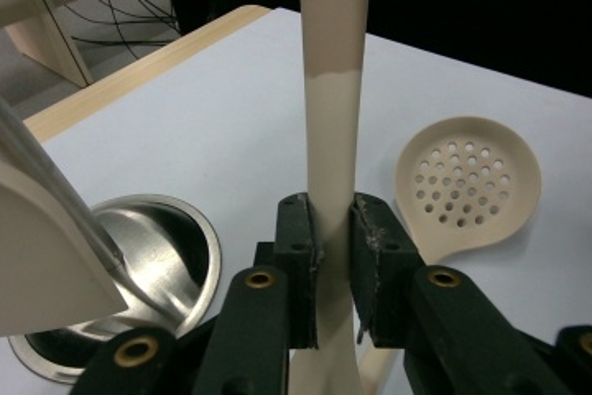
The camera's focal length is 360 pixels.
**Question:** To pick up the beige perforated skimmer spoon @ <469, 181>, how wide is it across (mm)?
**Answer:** Roughly 101 millimeters.

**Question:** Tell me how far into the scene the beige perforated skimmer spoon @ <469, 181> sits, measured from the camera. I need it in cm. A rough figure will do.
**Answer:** The camera is 27 centimeters from the beige perforated skimmer spoon @ <469, 181>.

